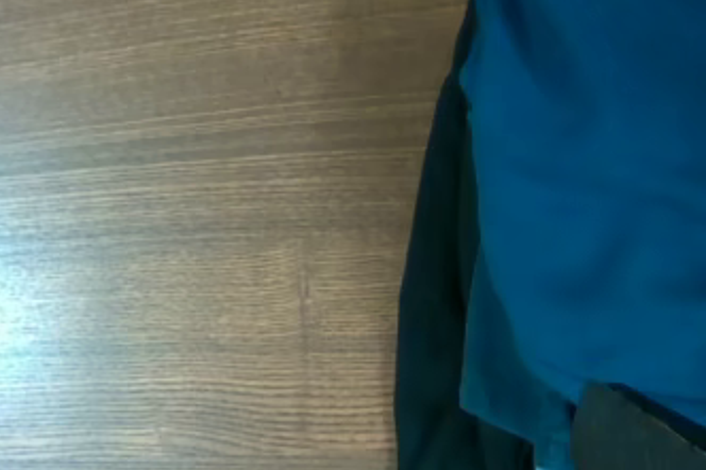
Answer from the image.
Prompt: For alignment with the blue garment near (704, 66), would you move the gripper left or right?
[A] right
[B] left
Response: [A]

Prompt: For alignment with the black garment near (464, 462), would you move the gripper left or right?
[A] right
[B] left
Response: [A]

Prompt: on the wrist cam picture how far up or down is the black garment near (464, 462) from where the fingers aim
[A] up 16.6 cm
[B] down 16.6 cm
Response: [B]

